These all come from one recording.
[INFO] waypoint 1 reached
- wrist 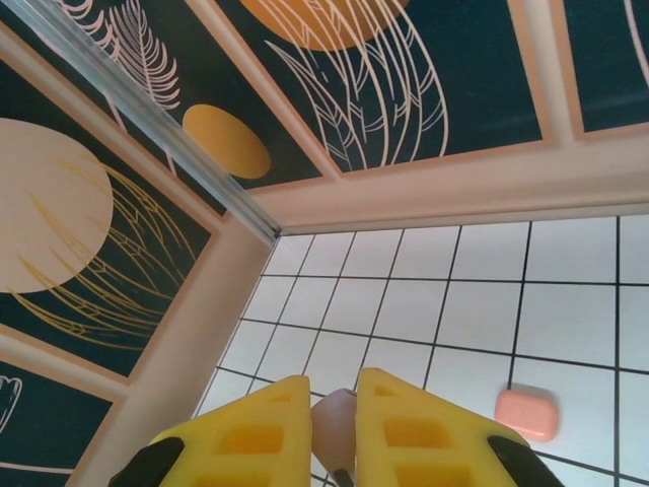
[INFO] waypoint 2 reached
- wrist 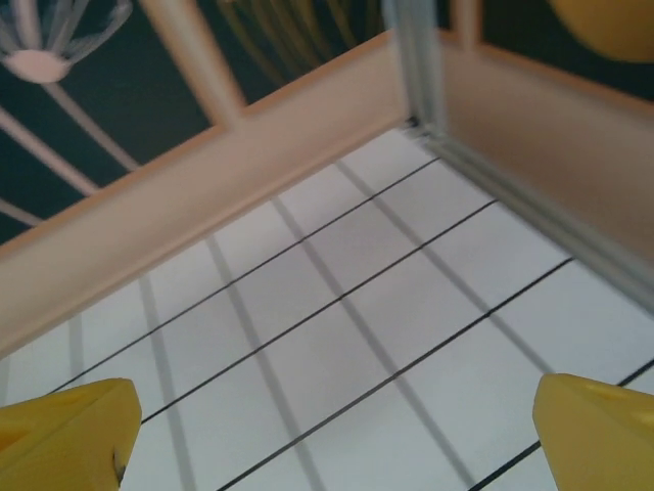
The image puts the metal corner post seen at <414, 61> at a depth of 52.7 cm.
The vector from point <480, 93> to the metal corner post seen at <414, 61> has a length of 10.6 cm.
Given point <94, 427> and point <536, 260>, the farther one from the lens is point <536, 260>.
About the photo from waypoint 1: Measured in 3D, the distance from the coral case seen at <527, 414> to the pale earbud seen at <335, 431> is 40.3 cm.
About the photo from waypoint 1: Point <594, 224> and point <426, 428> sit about 54.9 cm from each other.
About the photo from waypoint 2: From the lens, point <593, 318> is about 32.8 cm away.
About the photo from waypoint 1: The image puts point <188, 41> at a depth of 55.7 cm.
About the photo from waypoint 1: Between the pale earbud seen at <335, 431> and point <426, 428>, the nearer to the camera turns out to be point <426, 428>.
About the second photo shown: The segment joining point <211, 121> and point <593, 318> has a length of 44.2 cm.
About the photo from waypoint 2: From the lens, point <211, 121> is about 48.1 cm away.
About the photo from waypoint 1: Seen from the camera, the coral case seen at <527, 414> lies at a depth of 41.2 cm.
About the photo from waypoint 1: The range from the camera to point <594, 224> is 50.7 cm.
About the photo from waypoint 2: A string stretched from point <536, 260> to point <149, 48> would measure 43.6 cm.
